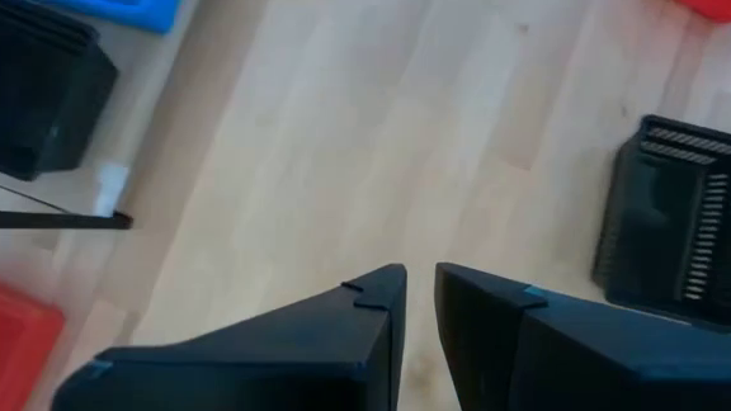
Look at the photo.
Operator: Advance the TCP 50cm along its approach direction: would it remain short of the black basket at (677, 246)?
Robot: no
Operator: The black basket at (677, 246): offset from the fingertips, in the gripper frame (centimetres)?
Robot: right: 26.6cm, down: 9.9cm, forward: 25.2cm
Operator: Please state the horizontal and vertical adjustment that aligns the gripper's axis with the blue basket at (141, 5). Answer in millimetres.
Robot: left: 173mm, up: 97mm
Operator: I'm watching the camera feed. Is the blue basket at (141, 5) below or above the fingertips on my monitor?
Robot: above
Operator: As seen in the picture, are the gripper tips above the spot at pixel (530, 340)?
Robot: yes
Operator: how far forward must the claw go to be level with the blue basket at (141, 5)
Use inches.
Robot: roughly 8.3in
